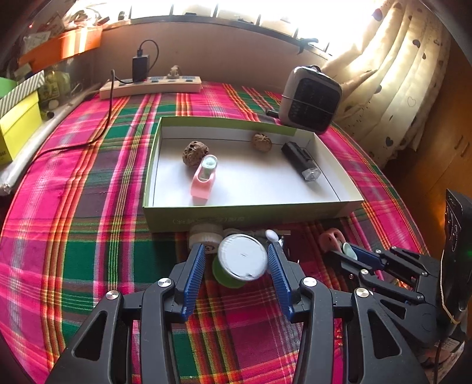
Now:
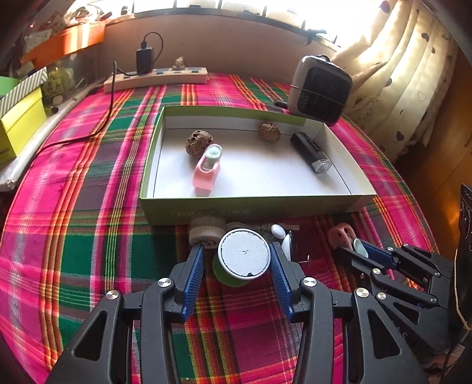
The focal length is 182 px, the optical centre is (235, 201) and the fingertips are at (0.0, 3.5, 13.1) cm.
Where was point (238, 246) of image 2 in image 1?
[237, 250]
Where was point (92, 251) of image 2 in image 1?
[94, 257]
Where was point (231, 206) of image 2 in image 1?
[228, 213]
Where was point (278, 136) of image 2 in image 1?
[270, 146]
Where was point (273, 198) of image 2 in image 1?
[267, 206]
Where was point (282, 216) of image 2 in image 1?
[275, 222]
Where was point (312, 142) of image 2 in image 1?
[302, 152]
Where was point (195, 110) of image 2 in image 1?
[191, 121]
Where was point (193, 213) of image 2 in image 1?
[192, 220]
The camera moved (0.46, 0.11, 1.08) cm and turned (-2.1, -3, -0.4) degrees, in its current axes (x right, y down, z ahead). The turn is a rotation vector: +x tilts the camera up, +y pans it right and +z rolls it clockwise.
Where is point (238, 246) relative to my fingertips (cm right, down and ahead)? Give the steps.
Match in image 1: (237, 250)
Lens distortion: small
Corrected for the turn = (237, 250) rotated by (2.1, 3, 0.4) degrees = (246, 243)
Parallax in x = 246 - 238 = 8 px, too small to triangulate
Depth by eye ≈ 11.0 cm
Right of the camera = (x - centre x) · depth / focal length = (238 - 235) · 11.0 / 182 = 0.2 cm
Down from the camera = (y - centre y) · depth / focal length = (246 - 201) · 11.0 / 182 = 2.7 cm
Offset = (right, down, depth) - fingertips = (0.2, 2.7, 11.0) - (0.0, 3.5, 13.1) = (0.2, -0.8, -2.1) cm
Would the fingertips close on that exact spot? maybe
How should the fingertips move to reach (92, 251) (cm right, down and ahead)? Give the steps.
Match in image 1: (94, 257)
Lens distortion: too large to triangulate
Depth by eye ≈ 11.2 cm
Right of the camera ≈ -11.9 cm
Down from the camera ≈ 4.2 cm
Offset = (right, down, depth) - fingertips = (-11.9, 4.2, 11.2) - (0.0, 3.5, 13.1) = (-11.9, 0.7, -1.9) cm
Would the fingertips close on that exact spot? no
